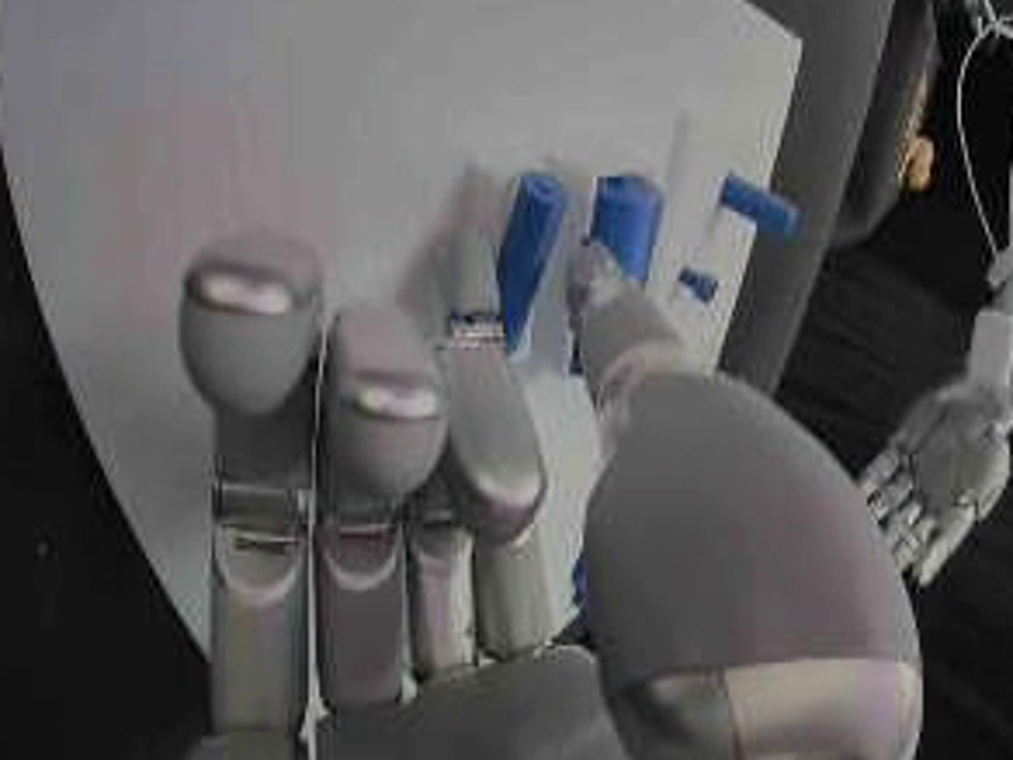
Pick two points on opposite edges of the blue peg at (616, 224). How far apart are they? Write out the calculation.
Physical span ≈ 2.4 cm
Opposite edges: (590, 219), (658, 233)
Apparent span = √((658 - 590)² + (233 - 219)²) = 69 px
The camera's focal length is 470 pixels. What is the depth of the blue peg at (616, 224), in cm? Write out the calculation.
Distance = focal length × physical span / apparent span = 470 × 2.4 / 69 = 16.3 cm
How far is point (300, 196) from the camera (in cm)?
10.4
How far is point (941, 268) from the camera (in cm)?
222.2
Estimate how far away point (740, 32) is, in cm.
21.5
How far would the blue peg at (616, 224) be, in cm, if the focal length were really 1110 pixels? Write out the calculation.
Distance = focal length × physical span / apparent span = 1110 × 2.4 / 69 = 38.6 cm
